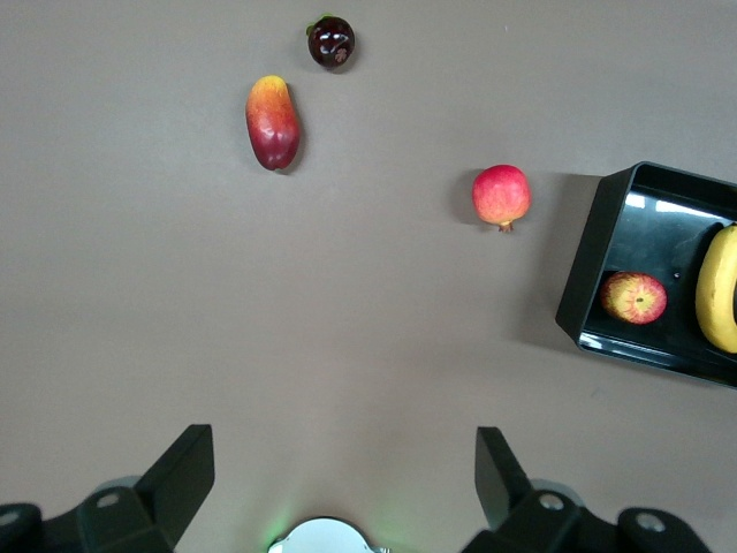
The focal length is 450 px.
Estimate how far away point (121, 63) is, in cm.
62.3
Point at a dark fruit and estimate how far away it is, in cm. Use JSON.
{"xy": [331, 43], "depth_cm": 56.4}
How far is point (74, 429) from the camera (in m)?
0.715
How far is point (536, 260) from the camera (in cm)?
64.8
